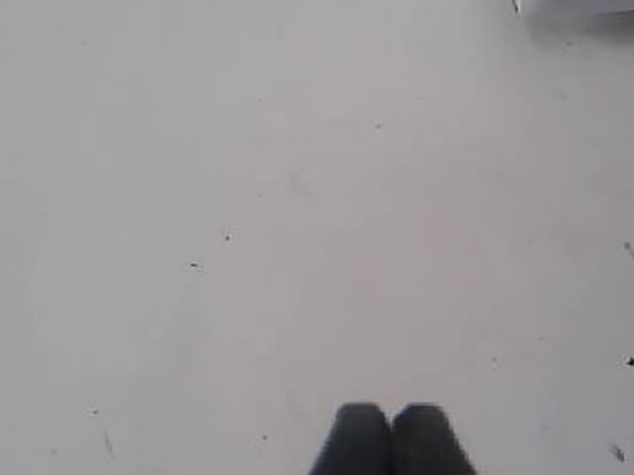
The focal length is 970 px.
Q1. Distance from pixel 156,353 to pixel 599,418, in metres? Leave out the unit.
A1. 0.140

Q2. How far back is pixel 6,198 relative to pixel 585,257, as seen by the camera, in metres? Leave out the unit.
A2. 0.056

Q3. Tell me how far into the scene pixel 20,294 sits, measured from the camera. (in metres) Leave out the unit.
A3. 0.346

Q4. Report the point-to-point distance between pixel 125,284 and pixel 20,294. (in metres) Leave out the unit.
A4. 0.036

